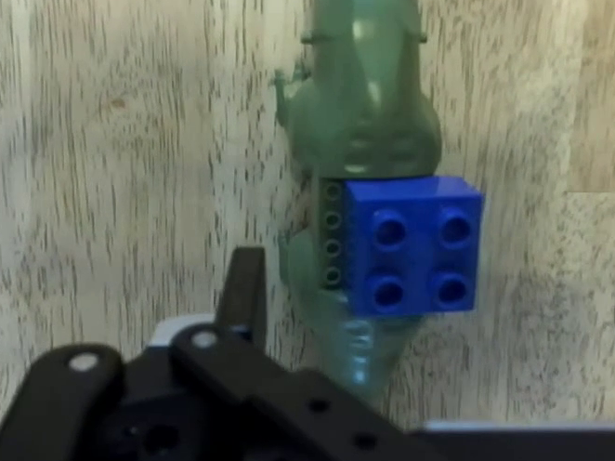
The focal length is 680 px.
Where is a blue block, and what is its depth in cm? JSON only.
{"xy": [413, 251], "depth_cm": 17.1}
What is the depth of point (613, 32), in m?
0.240
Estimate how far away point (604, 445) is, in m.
0.093
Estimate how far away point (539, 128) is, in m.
0.245
